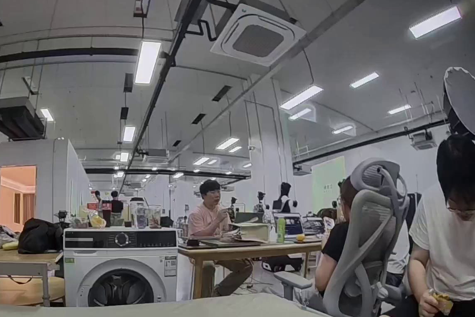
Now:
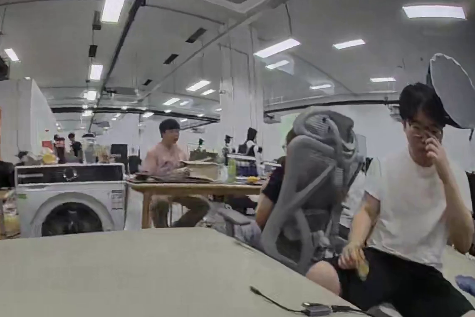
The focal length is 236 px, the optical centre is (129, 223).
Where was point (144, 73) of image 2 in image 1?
[174, 133]
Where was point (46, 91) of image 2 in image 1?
[80, 152]
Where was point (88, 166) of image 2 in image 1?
[141, 231]
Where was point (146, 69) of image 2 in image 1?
[176, 130]
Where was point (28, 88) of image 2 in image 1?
[64, 148]
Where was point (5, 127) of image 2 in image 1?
[40, 185]
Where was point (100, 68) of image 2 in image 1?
[132, 129]
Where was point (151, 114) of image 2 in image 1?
[181, 174]
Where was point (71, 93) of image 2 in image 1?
[104, 155]
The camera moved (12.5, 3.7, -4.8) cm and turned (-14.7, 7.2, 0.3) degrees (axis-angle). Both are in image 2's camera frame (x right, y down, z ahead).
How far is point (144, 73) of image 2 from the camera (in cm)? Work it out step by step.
In image 1: (174, 133)
Lens distortion: too large to triangulate
Estimated depth ≈ 759.6 cm
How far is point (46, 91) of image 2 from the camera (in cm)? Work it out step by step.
In image 1: (80, 152)
Lens distortion: too large to triangulate
Estimated depth ≈ 701.1 cm
